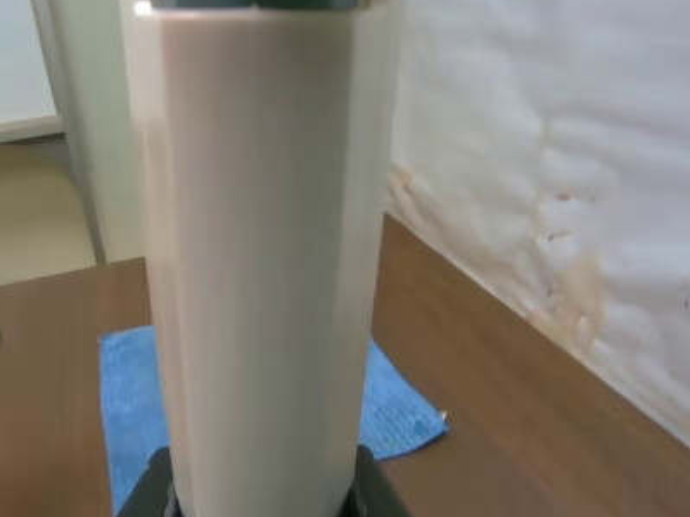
* **range to the spot at (37, 61) (m):** 1.18
* **farther item, the spot at (531, 389) vs the spot at (26, 490):** spot at (531, 389)
* **depth separation the spot at (225, 303) to the spot at (519, 94) (m):** 0.60
* **sensor-to-spot at (265, 402) distance (m):** 0.06
* **lens-to-spot at (538, 222) distance (m):** 0.66
